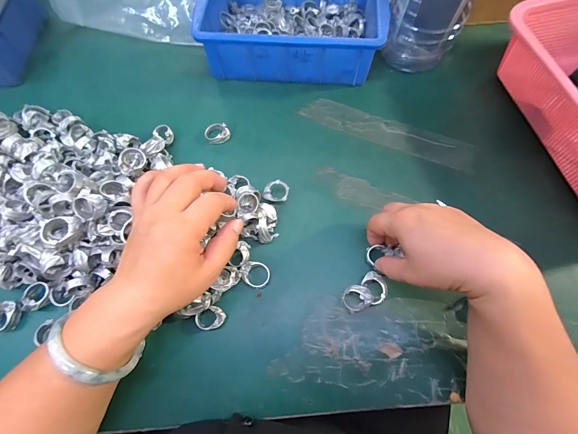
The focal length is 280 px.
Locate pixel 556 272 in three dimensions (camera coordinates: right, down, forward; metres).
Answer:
(0.287, 0.059, 0.297)

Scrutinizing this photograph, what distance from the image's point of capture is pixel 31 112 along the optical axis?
357 millimetres

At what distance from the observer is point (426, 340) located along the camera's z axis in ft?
0.905

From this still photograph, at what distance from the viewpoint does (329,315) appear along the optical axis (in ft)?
0.943

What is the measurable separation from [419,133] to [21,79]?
1.888 feet

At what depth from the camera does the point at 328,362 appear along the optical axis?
0.889 feet

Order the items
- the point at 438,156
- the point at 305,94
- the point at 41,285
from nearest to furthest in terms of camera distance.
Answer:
the point at 41,285, the point at 438,156, the point at 305,94

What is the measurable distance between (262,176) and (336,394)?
245 mm

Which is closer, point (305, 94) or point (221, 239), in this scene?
point (221, 239)

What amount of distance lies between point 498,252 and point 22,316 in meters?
0.440

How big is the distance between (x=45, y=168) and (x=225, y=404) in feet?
0.966

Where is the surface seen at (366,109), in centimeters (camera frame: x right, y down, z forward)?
(10.7, -14.9, 38.5)

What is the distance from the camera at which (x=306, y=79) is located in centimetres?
39.6

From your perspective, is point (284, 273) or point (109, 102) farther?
point (109, 102)

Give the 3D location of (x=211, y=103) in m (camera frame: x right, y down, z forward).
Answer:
(-0.111, -0.163, 0.400)

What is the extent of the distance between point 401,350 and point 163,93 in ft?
1.502

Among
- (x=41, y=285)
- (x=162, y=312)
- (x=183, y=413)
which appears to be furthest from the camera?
(x=41, y=285)

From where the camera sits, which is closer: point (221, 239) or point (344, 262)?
point (221, 239)

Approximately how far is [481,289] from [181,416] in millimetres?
279

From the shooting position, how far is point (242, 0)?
448 mm

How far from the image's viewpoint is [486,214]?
327 millimetres

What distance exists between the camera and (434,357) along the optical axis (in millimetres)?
271

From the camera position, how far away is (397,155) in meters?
0.355
